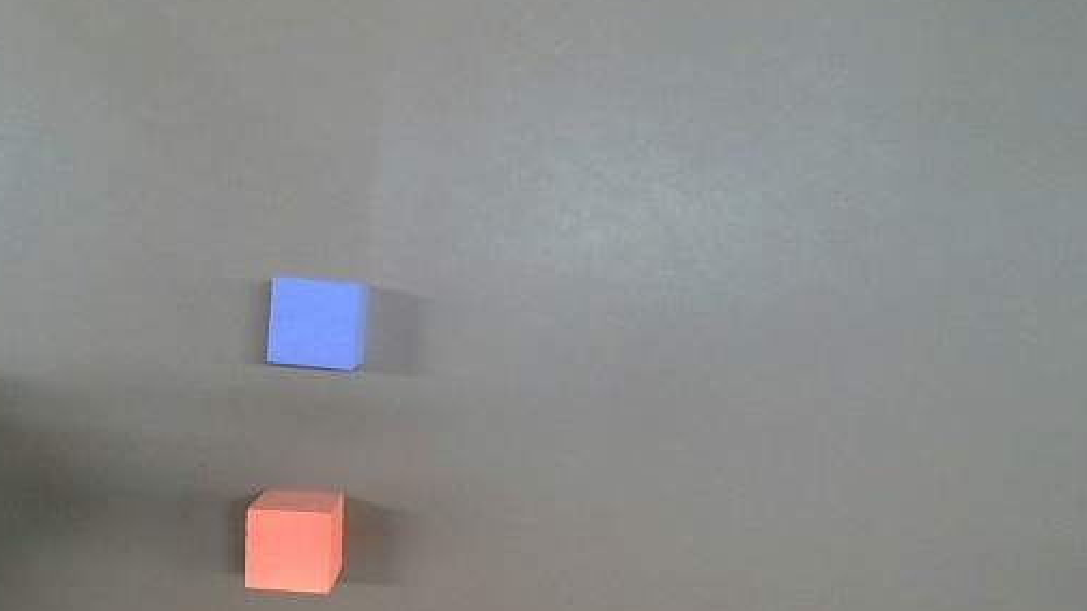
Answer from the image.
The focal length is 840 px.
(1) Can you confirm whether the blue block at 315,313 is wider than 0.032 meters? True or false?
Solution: true
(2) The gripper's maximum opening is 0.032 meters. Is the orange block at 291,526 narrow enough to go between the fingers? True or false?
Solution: false
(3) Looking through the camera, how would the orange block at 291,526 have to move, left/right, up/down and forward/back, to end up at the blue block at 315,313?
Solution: right: 0.021 meters, up: 0.150 meters and back: 0.026 meters
